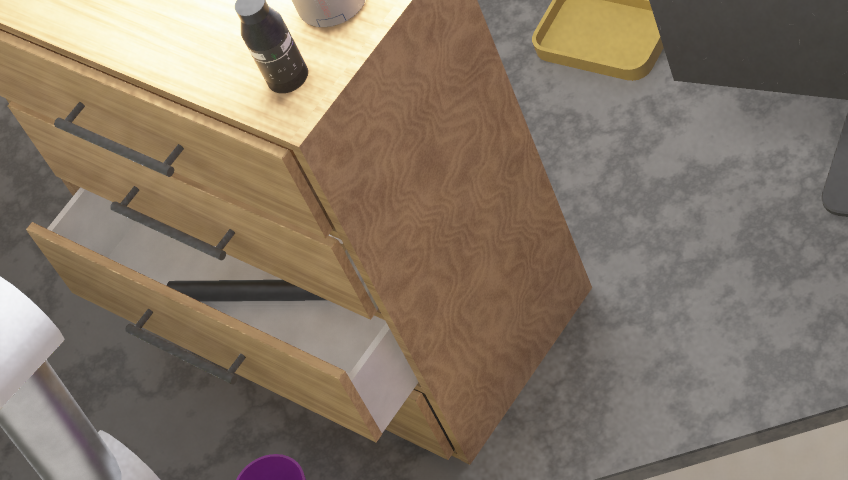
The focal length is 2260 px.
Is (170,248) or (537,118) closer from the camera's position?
(170,248)

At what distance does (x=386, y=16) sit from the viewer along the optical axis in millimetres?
2209

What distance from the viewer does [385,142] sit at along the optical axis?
2260mm

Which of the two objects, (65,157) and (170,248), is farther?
(170,248)

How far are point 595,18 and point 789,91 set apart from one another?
1.291 ft

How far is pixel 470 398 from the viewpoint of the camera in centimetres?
257.8

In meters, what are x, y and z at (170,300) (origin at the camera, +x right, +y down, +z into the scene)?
(-0.281, 0.067, 2.509)

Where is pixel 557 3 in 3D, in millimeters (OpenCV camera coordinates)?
(176, -312, 2980)

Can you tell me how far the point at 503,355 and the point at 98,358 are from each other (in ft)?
1.89

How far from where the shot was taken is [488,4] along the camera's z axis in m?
3.04

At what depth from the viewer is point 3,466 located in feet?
9.26

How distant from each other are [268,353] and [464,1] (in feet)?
1.48

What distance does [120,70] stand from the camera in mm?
2270

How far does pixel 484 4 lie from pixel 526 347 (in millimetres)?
594

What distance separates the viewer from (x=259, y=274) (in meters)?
2.66

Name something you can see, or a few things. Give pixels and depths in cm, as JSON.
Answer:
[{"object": "bottle", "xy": [271, 46], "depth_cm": 213.5}]

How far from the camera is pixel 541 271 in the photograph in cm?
261.0

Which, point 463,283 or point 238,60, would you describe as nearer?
point 238,60
